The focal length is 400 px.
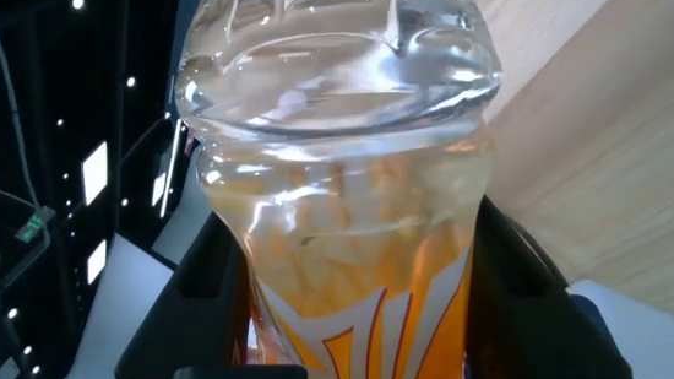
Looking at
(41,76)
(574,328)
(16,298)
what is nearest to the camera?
(574,328)

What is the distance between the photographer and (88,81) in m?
2.94

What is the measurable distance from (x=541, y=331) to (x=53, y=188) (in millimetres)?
3747

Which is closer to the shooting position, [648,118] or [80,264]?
[648,118]

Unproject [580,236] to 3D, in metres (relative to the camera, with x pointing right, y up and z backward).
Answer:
(0.153, -0.029, -0.256)

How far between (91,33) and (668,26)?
3.34 m

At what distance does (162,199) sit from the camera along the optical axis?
457.2cm

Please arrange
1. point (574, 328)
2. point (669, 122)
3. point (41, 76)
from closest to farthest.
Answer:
point (574, 328) → point (669, 122) → point (41, 76)

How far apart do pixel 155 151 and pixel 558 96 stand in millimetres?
4506

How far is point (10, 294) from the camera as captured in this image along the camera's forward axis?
302.9cm

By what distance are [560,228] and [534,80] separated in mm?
184

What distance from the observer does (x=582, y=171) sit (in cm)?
28.0

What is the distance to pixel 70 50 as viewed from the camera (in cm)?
266.0

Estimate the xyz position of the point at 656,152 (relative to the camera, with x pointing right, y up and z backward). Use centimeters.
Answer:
(18.0, 2.1, -23.1)

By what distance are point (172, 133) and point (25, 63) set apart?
6.353ft

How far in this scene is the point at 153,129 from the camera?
4.06 m

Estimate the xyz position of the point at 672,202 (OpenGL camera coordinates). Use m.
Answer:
(0.171, -0.007, -0.210)

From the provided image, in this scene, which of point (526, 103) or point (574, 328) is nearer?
point (574, 328)

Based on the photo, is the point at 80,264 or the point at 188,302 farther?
the point at 80,264

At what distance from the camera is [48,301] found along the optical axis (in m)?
3.50

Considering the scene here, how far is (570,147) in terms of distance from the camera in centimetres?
30.3

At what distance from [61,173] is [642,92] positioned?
12.101ft

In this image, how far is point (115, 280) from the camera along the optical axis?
0.65 m
